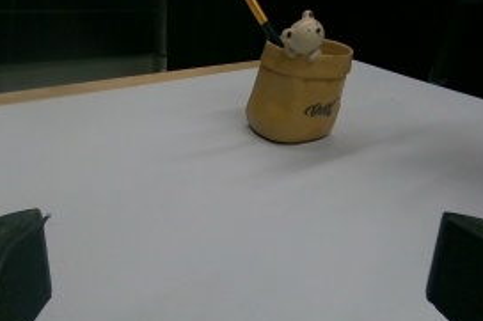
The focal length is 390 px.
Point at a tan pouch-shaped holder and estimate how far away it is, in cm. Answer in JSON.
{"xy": [293, 100], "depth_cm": 31.9}
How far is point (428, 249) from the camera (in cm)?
23.7
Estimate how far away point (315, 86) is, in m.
0.31
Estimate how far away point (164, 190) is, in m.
0.27
